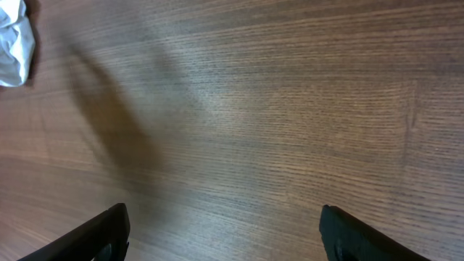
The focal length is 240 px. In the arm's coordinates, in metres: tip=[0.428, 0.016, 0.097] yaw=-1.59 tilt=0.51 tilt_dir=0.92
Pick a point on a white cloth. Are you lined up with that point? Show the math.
White cloth: pixel (17, 36)
Where the gripper would land: (284, 156)
Gap right in the picture ≈ -0.388 m
Gap up in the picture ≈ 0.132 m
Picture right, in the arm's axes = (cos(yaw), sin(yaw)) = (cos(-1.59), sin(-1.59)) = (-0.019, -1.000)
Picture up, in the arm's axes = (-sin(yaw), cos(yaw)) = (1.000, -0.019)
Move = gap right × picture right + gap up × picture up = -0.388 × (-0.019, -1.000) + 0.132 × (1.000, -0.019) = (0.139, 0.385) m
New position = tip + move = (0.428, 0.016) + (0.139, 0.385) = (0.567, 0.401) m
Distance to move = √(0.139² + 0.385²) = 0.409 m
Lined up (within 0.02 m)? 0.409 ≥ 0.02, so no
